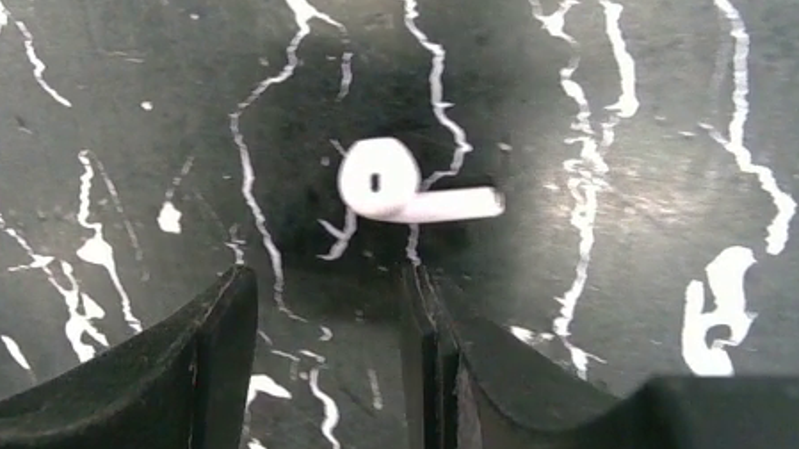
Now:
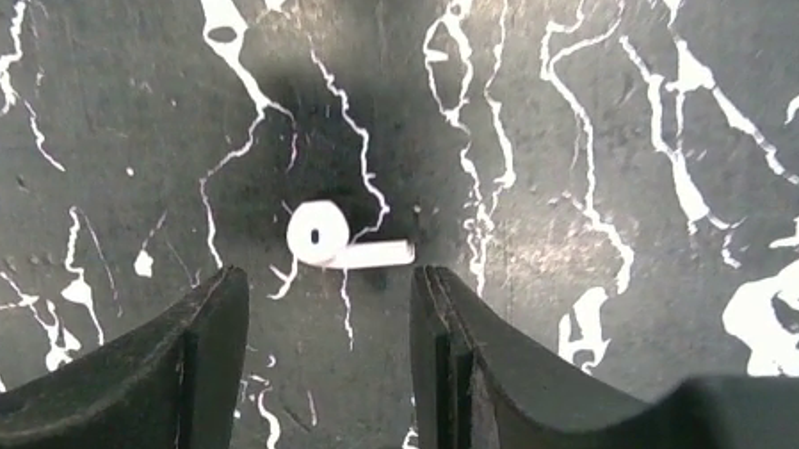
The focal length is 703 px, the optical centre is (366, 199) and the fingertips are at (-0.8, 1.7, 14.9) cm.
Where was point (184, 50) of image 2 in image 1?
out of view
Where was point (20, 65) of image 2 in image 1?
out of view
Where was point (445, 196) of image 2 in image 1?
[543, 130]
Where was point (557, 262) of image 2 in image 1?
[691, 214]
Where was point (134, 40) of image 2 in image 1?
out of view
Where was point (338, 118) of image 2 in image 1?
[403, 30]
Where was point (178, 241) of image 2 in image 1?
[209, 190]
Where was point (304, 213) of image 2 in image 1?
[361, 154]
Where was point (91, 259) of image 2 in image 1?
[108, 212]
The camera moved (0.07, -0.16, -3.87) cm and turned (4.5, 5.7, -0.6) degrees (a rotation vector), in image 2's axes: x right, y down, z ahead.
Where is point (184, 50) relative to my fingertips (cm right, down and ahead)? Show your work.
Match in image 1: out of view, so can't triangulate
Depth by eye ≈ 17.4 cm
Right of the camera = (x - centre x) * depth / focal length = (184 - 366) * 17.4 / 703 = -4.5 cm
Down from the camera = (y - centre y) * depth / focal length = (50 - 199) * 17.4 / 703 = -3.7 cm
From the fingertips = (right, down, depth) - fingertips = (-4.5, -3.7, 17.4) - (-0.8, 1.7, 14.9) = (-3.7, -5.4, 2.5) cm
Between the fingers? no
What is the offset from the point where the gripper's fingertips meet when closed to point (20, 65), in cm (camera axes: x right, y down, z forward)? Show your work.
Match in image 1: out of view, so can't triangulate
Depth by eye ≈ 17.6 cm
Right of the camera = (x - centre x) * depth / focal length = (20 - 366) * 17.6 / 703 = -8.7 cm
Down from the camera = (y - centre y) * depth / focal length = (65 - 199) * 17.6 / 703 = -3.4 cm
From the fingertips = (right, down, depth) - fingertips = (-8.7, -3.4, 17.6) - (-0.8, 1.7, 14.9) = (-7.9, -5.1, 2.7) cm
Between the fingers? no
